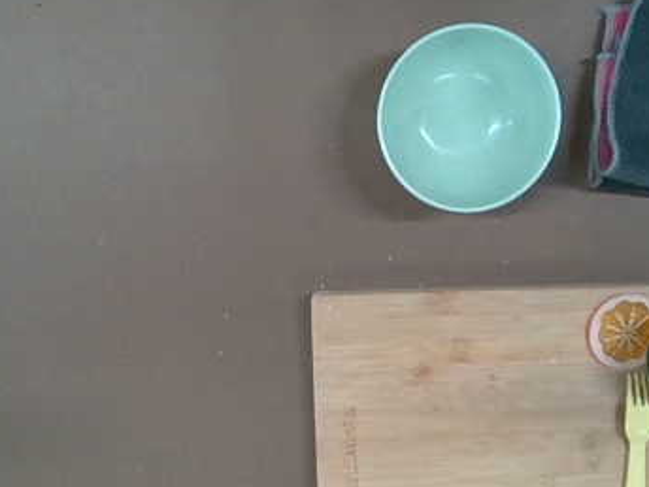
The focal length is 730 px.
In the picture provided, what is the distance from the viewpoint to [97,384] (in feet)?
1.850

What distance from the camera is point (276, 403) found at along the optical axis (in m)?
0.562

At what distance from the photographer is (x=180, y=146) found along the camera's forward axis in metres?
0.539

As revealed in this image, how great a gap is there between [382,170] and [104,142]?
0.664 ft

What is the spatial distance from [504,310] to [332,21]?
0.794 feet

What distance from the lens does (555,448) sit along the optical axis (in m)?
0.550

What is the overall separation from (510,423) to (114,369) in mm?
307

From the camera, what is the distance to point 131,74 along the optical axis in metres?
0.533

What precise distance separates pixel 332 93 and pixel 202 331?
20.2 centimetres

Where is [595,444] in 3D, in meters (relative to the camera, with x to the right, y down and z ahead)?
(0.210, 0.156, 0.549)

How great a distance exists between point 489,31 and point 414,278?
0.182 metres

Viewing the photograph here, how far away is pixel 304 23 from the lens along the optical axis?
52.6cm

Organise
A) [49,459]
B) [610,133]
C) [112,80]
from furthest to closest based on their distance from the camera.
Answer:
1. [49,459]
2. [112,80]
3. [610,133]

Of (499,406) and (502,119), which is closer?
(502,119)

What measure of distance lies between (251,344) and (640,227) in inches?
12.02

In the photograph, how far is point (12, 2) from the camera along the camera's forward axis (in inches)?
20.83

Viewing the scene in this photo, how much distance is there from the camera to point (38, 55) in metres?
0.533

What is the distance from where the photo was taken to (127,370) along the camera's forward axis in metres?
0.562

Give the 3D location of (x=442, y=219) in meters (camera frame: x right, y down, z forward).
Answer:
(0.088, -0.017, 0.542)

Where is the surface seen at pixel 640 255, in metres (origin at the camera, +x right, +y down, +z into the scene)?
(0.238, 0.009, 0.542)

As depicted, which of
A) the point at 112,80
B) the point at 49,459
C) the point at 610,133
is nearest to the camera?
the point at 610,133

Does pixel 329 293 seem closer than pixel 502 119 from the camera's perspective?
No

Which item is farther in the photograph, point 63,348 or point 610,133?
point 63,348
